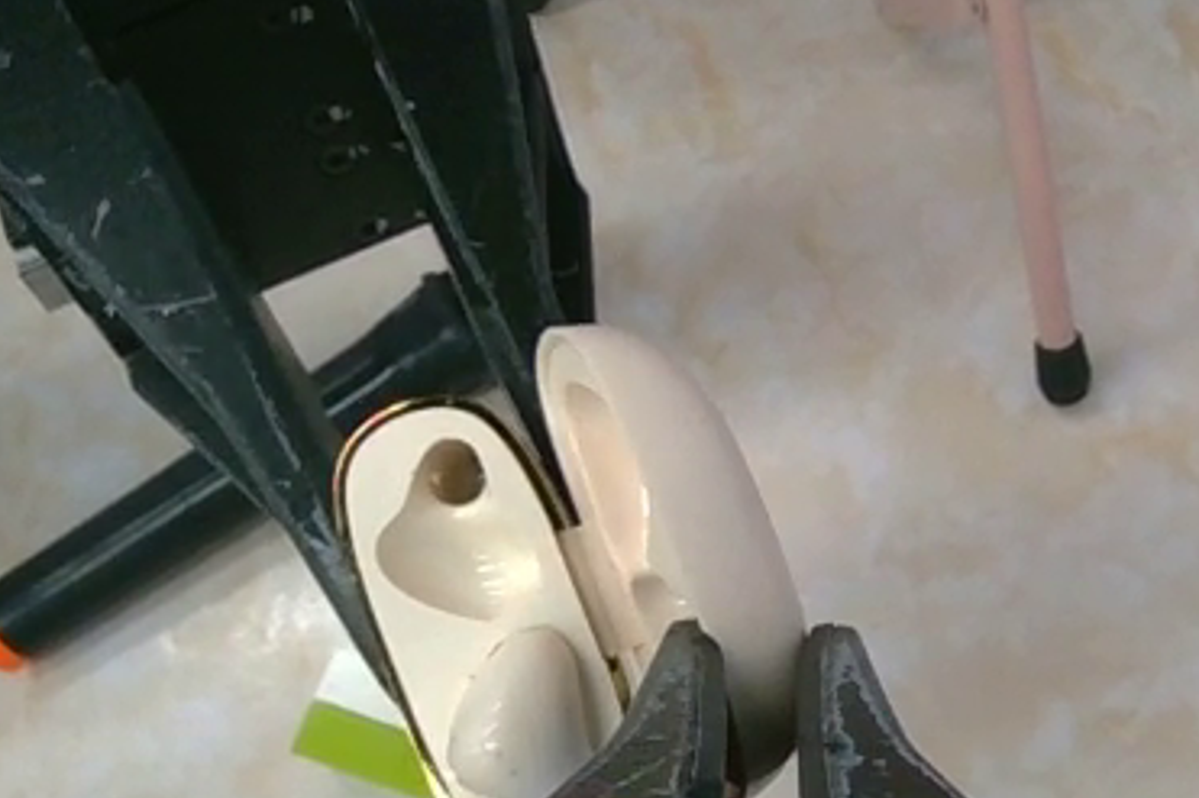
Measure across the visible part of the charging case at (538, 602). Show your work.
True size ~ 4.4 cm
Endpoints: (390, 656), (767, 519)
Apparent size = sqrt((767 - 390)**2 + (656 - 519)**2) = 401 px
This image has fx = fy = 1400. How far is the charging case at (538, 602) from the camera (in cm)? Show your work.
Depth = focal length * true size / apparent size = 1400 * 4.4 / 401 = 15.4 cm
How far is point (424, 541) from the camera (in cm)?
15.4
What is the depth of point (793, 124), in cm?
57.6
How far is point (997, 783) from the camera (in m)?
0.474
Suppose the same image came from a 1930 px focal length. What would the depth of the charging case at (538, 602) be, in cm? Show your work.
Depth = focal length * true size / apparent size = 1930 * 4.4 / 401 = 21.2 cm
